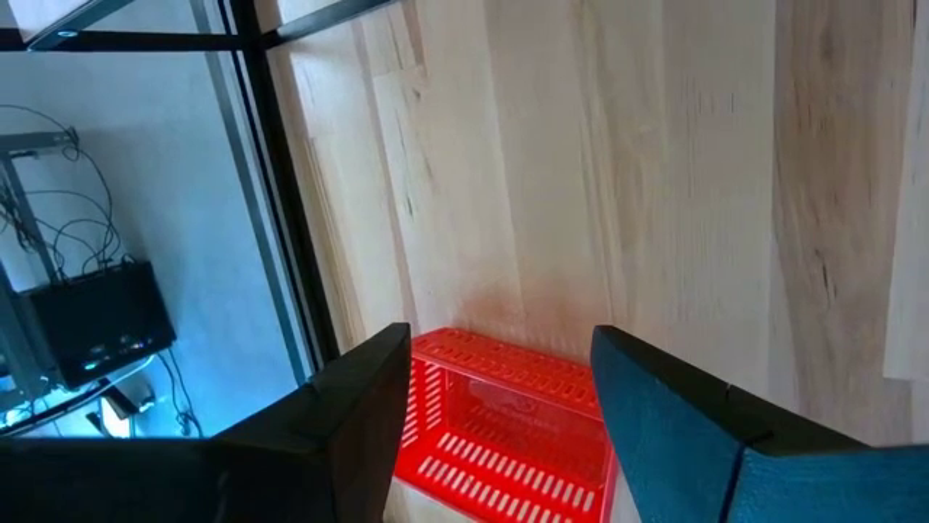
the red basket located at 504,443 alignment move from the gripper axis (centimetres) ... right by 1.6 and down by 18.6
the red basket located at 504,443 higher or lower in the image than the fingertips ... lower
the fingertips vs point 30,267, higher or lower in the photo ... lower
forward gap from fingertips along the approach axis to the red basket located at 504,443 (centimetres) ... 18.4
